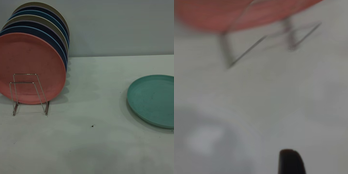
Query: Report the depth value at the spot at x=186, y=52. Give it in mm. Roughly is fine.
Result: The camera is 390 mm from the spot at x=186, y=52.
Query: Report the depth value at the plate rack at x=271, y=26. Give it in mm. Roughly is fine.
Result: The camera is 420 mm from the plate rack at x=271, y=26.
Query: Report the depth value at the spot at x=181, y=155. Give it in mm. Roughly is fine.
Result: The camera is 374 mm from the spot at x=181, y=155.
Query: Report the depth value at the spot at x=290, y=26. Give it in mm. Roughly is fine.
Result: The camera is 426 mm from the spot at x=290, y=26.
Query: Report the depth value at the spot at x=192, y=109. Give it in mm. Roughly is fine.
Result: The camera is 383 mm from the spot at x=192, y=109.
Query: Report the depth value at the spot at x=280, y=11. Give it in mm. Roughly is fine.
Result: The camera is 410 mm from the spot at x=280, y=11.
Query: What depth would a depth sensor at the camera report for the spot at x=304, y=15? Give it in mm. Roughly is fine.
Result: About 433 mm from the camera.
